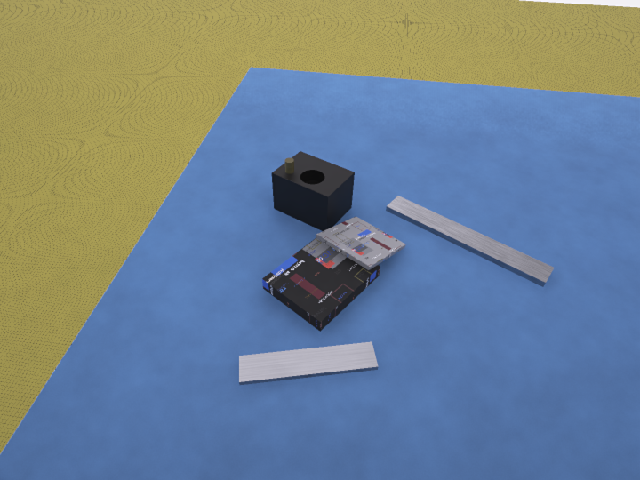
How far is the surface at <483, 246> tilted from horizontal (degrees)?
roughly 1 deg

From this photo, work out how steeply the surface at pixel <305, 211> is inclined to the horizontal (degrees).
roughly 90 deg

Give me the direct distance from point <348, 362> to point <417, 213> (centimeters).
roughly 22.9 centimetres

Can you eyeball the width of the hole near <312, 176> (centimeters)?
roughly 3.0 centimetres

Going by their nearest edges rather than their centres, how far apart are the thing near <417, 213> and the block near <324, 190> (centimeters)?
roughly 4.4 centimetres

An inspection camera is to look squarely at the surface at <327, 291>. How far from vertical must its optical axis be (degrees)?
roughly 0 deg

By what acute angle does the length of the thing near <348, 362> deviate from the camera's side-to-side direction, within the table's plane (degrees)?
roughly 8 deg

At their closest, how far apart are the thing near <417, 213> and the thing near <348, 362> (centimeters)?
roughly 17.9 centimetres

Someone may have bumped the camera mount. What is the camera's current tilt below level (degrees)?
roughly 44 deg

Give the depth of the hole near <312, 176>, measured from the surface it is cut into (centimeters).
roughly 1.6 centimetres

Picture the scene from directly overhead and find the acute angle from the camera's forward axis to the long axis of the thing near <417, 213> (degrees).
roughly 52 deg

